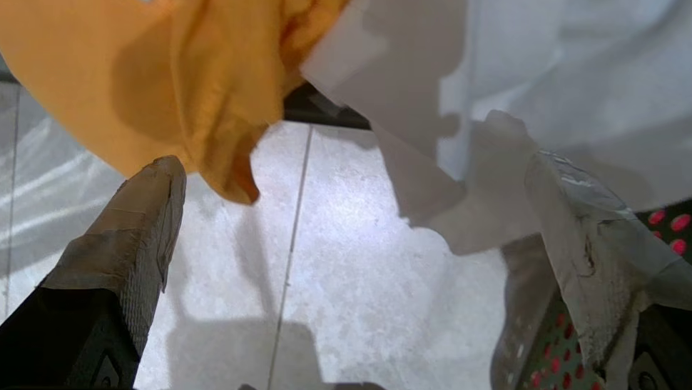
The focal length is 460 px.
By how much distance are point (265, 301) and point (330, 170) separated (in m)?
0.171

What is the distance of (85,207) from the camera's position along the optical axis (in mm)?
517

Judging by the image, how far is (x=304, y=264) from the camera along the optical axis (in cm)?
52.7

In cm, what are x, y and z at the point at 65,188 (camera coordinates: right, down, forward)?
(-32.4, -0.7, 51.3)

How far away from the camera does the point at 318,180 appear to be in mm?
511

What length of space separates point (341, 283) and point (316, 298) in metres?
0.035

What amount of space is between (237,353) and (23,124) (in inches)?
14.24

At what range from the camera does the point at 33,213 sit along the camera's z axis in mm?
518

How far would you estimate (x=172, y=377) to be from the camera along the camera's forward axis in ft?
1.812

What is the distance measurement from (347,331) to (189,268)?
19.7 cm

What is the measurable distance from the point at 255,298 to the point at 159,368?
15.2cm

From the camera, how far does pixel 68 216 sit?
519 millimetres

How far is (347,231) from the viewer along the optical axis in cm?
52.0

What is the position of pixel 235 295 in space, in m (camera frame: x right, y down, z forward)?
(-0.130, 0.116, 0.534)

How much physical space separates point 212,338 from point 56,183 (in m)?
0.256

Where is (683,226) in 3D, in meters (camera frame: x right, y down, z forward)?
(0.249, 0.023, 0.354)

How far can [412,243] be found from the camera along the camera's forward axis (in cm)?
52.2

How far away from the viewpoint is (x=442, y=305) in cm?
53.2
